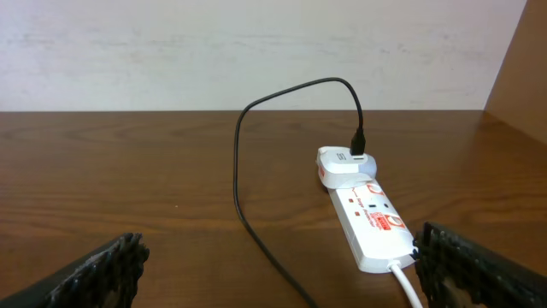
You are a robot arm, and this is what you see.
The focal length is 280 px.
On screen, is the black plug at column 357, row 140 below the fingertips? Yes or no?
No.

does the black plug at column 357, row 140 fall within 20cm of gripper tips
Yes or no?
No.

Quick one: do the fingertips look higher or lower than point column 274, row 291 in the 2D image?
Higher.

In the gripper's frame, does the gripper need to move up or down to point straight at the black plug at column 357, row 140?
Down.

